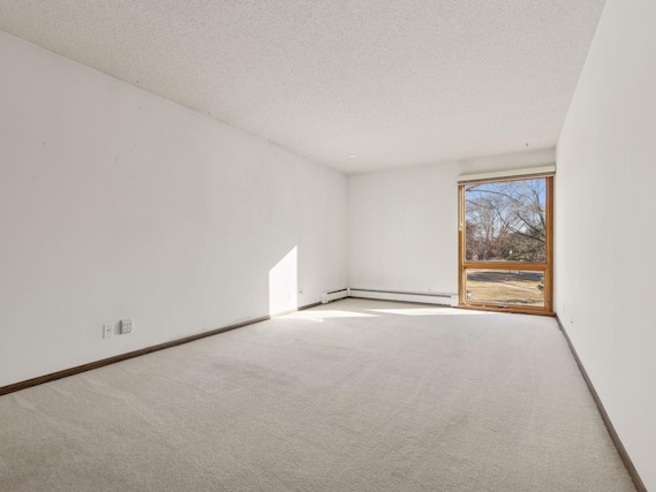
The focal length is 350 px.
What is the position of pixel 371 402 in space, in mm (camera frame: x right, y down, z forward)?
(293, 1066, 2371)

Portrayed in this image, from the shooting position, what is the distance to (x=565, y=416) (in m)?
2.22

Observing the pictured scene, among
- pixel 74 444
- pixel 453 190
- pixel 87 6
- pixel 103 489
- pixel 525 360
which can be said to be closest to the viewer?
pixel 103 489

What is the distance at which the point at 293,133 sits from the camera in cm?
470

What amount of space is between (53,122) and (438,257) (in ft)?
18.7

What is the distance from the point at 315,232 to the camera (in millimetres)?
6210

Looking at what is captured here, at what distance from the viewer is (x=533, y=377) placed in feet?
9.43

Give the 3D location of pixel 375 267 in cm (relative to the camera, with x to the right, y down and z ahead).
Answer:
(94, 44, 701)

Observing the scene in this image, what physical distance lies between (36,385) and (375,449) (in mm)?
2576

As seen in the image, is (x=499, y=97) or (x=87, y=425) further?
(x=499, y=97)

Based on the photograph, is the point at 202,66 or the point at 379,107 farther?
the point at 379,107

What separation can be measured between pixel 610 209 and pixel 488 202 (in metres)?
4.15

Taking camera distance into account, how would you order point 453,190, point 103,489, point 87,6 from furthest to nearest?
point 453,190, point 87,6, point 103,489

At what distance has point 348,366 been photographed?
308 cm

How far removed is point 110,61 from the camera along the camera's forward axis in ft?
9.44

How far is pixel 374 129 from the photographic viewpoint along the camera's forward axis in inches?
180

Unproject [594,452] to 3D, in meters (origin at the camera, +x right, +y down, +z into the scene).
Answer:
(1.37, 1.06, 1.84)

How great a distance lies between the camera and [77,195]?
2.87 m

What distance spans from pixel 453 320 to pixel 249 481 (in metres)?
4.06

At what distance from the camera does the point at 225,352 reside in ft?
11.4

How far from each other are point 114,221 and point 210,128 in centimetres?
167

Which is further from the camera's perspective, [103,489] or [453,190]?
[453,190]

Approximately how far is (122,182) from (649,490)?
4014 mm
